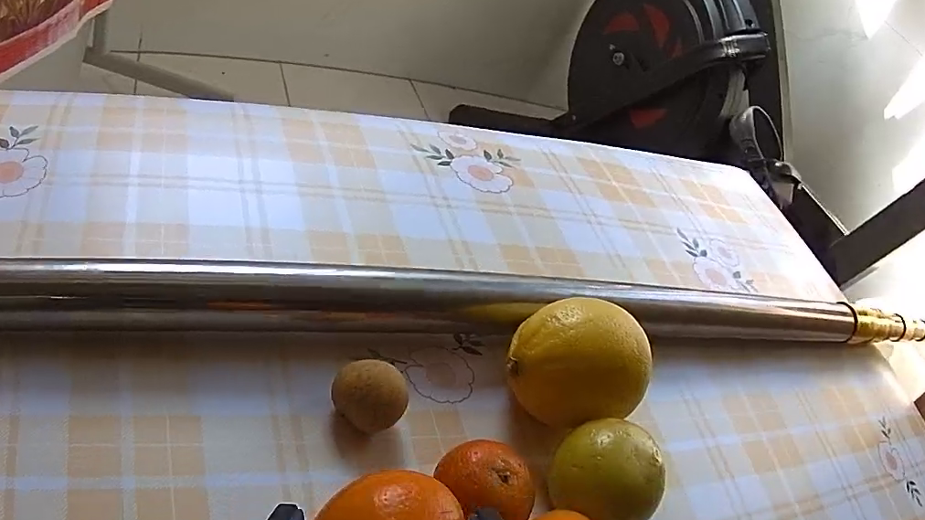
Along the image's horizontal, which way should someone push the greenish citrus to move it toward the small brown fruit at column 370, row 394, right or left?
1. left
2. right
1
In the camera image, which one lacks the other on its right side: the small brown fruit at column 370, row 394 or the steel tube?
1. the steel tube
2. the small brown fruit
2
Suppose the greenish citrus gets nudged to the left in the picture; would it end up more centred?
1. yes
2. no
1
